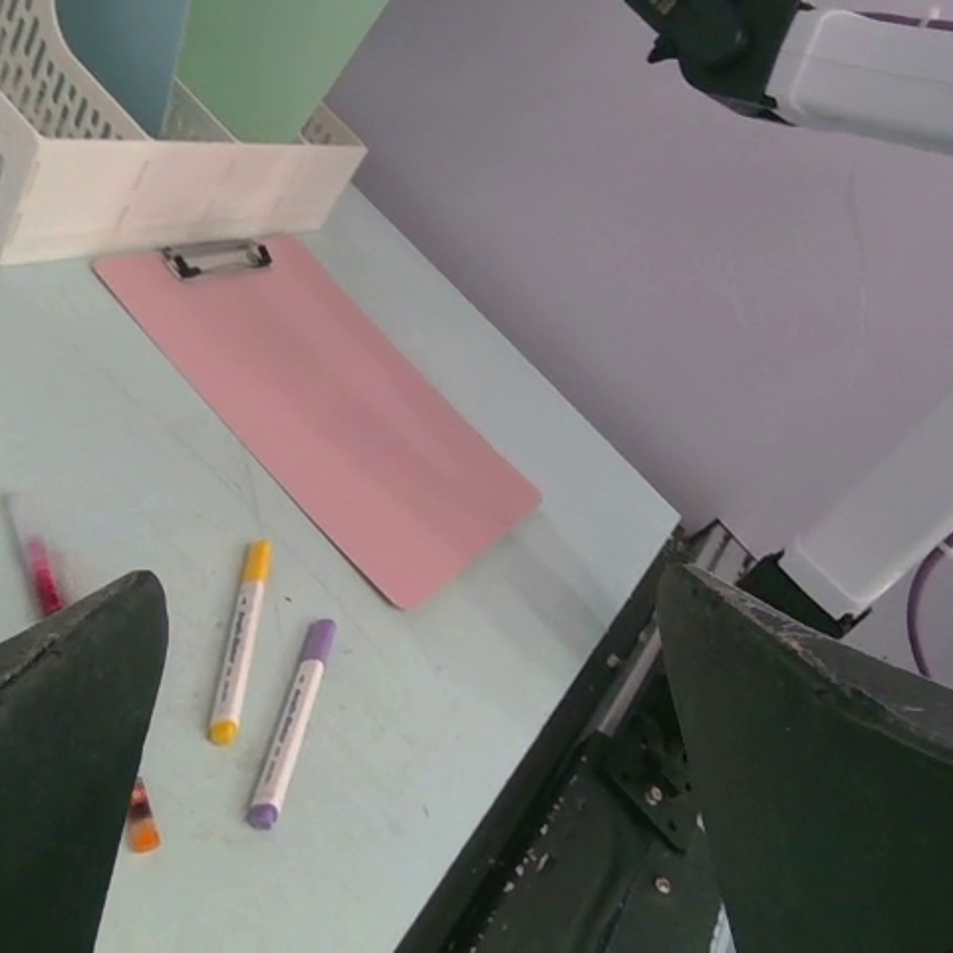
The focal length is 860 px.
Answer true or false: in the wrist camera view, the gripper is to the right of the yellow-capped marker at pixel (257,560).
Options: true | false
true
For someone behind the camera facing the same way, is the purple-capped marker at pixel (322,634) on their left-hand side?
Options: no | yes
yes
